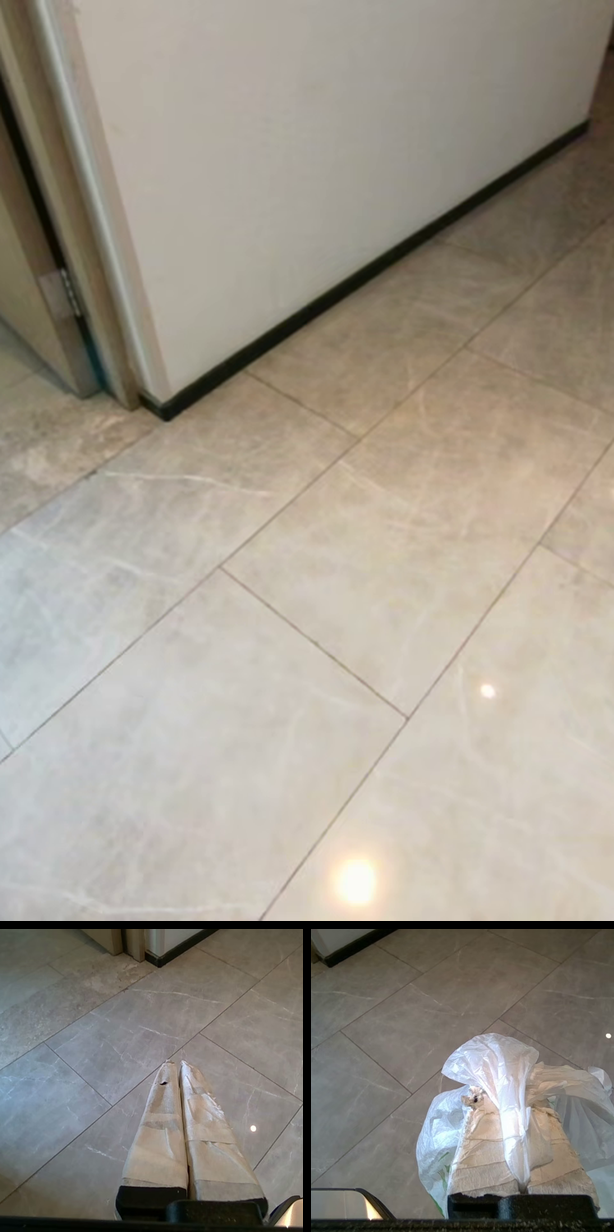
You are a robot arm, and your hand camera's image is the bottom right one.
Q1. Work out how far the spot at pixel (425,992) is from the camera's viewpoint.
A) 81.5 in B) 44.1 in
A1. B) 44.1 in

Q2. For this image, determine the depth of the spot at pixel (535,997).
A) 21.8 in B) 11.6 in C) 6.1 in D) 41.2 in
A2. D) 41.2 in

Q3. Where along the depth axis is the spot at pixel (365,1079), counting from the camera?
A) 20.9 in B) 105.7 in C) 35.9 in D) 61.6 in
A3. C) 35.9 in

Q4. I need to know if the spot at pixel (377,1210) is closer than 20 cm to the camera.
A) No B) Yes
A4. A) No

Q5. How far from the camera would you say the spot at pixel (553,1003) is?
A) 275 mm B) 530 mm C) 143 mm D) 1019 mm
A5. D) 1019 mm

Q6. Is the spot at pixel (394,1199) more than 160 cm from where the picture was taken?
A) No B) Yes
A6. A) No

